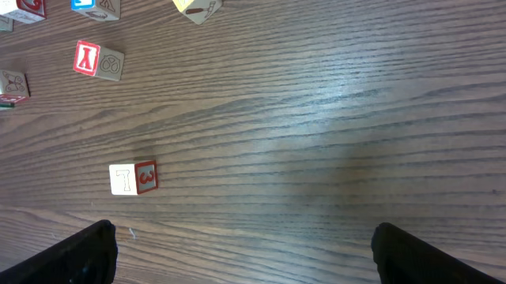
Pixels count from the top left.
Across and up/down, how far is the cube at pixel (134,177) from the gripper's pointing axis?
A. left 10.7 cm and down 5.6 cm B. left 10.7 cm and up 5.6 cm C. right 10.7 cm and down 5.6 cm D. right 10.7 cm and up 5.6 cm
A
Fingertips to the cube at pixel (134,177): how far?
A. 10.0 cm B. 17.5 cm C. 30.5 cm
B
